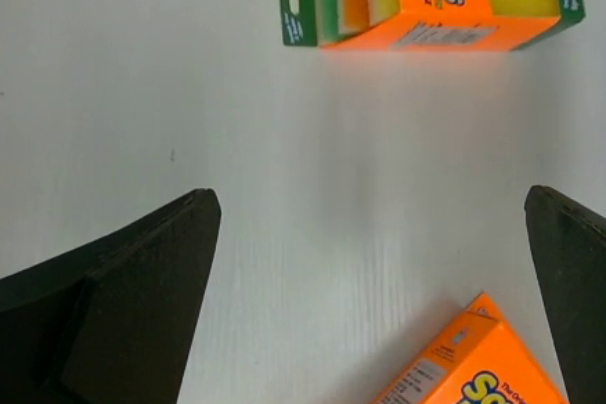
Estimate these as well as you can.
The horizontal offset in the image from the tool tip to the orange pack near (475, 400) is 55 mm right.
From where the picture was taken, the orange pack near (475, 400) is about 278 mm away.
